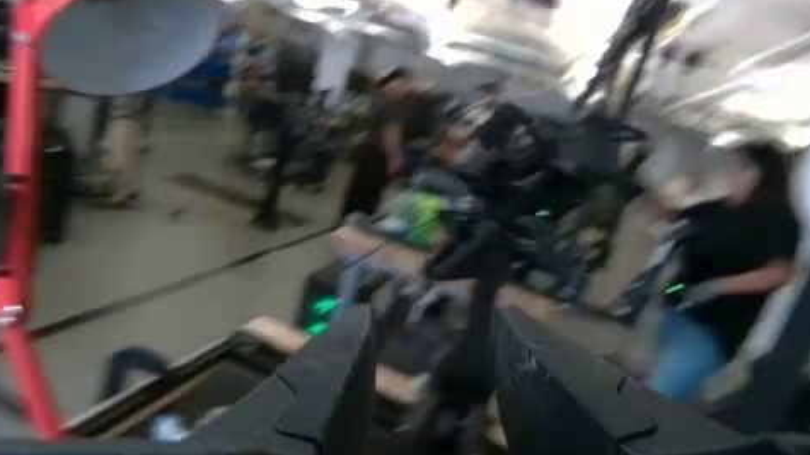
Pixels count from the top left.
What left/right and up/down correction puts the red lamp dead ahead of the jaws, in cm? Shift 20.0 cm to the left and 6.2 cm up.
Give the along-axis distance from the fingertip plane to the red lamp. [cm] 30.6 cm from the fingertips.
